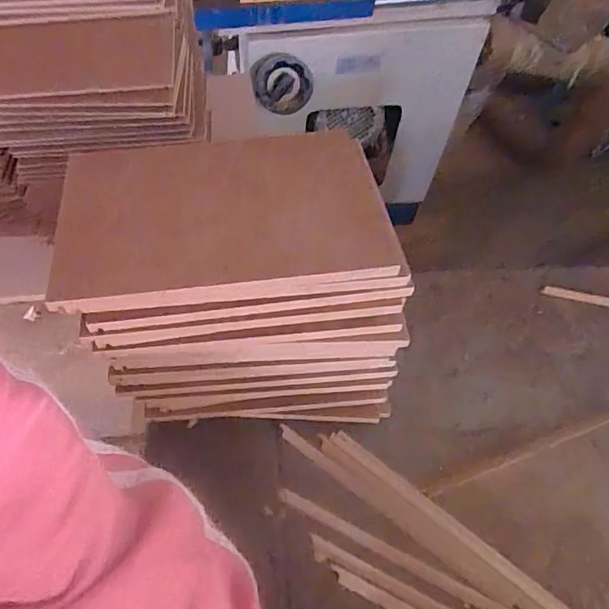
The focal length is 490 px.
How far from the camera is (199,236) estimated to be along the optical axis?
293mm

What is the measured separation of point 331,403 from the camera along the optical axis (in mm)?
435

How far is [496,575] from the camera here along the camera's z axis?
1.356 feet

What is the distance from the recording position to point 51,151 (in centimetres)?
45.8

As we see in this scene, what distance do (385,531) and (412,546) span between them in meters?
0.021

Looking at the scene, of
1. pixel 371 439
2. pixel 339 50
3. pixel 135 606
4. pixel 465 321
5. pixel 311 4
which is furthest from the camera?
pixel 339 50

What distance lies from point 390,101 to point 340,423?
0.915m

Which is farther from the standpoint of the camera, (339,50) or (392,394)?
(339,50)

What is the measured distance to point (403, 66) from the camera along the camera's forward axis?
3.515ft

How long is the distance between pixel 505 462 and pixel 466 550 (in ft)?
0.252

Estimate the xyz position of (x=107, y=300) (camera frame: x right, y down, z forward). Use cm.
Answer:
(-11.1, -0.3, 26.6)

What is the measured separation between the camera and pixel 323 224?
29.8cm

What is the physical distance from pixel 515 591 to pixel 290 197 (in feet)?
1.047

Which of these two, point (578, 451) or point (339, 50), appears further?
point (339, 50)

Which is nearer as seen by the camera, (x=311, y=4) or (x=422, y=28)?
(x=311, y=4)

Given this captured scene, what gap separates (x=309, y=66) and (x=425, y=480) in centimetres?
87.9

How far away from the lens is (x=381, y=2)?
968 mm

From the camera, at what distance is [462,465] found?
45.2cm

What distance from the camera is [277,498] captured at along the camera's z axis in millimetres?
426

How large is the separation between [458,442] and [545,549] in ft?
0.280

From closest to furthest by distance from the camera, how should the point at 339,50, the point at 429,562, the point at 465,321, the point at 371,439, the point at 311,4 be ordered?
the point at 429,562 → the point at 371,439 → the point at 465,321 → the point at 311,4 → the point at 339,50

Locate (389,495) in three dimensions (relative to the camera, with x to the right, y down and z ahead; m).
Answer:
(0.061, 0.145, 0.437)

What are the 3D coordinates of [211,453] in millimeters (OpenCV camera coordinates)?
(-81, 120, 430)
